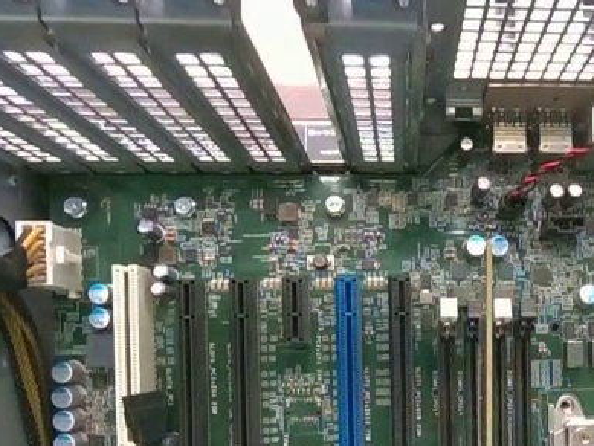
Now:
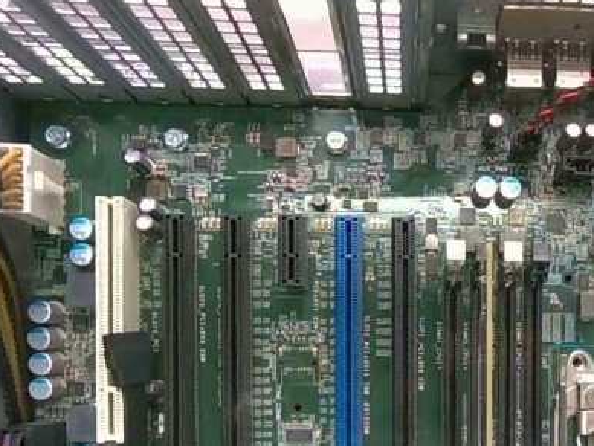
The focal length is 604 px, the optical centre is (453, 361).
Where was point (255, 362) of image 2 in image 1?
[263, 413]
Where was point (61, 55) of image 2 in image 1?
[78, 140]
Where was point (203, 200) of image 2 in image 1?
[212, 263]
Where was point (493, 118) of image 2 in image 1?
[482, 181]
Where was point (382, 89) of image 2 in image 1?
[376, 157]
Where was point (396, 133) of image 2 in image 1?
[390, 195]
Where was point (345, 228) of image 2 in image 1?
[345, 288]
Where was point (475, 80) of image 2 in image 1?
[464, 146]
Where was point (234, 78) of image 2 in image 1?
[237, 152]
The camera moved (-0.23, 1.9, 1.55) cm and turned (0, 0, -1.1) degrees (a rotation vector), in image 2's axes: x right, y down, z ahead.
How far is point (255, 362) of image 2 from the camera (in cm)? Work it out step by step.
Match in image 1: (263, 413)
Lens distortion: small
With the camera's turn undone = (263, 413) rotated by (0, 0, 1.1) degrees = (262, 409)
Disparity in y = 409 - 362 = 47 px
Pixels from centre = 409 - 361 = 48 px
Depth = (focal length * move down - pixels from centre * move ahead) / disparity = (604 * 1.9 - 48 * 1.55) / 47 = (1147.6 - 74.4) / 47 = 1073.2 / 47 = 22.8 cm
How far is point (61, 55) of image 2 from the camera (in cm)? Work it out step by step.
Match in image 1: (78, 140)
Lens distortion: small
With the camera's turn undone = (78, 140) rotated by (0, 0, 1.1) degrees = (82, 133)
Disparity in y = 133 - 55 = 78 px
Pixels from centre = 133 - 361 = -228 px
Depth = (focal length * move down - pixels from centre * move ahead) / disparity = (604 * 1.9 - (-228) * 1.55) / 78 = (1147.6 - (-353.4)) / 78 = 1501 / 78 = 19.2 cm
